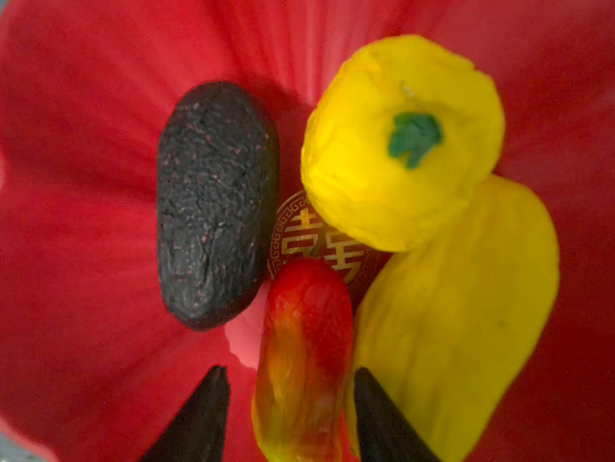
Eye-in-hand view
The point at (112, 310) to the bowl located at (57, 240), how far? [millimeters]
34 millimeters
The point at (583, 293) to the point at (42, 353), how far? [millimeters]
213 millimeters
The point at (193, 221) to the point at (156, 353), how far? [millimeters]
73 millimeters
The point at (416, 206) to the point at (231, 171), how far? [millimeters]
59 millimeters
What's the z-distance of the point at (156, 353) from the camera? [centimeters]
11.8 centimeters
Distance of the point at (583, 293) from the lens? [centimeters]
11.2 centimeters
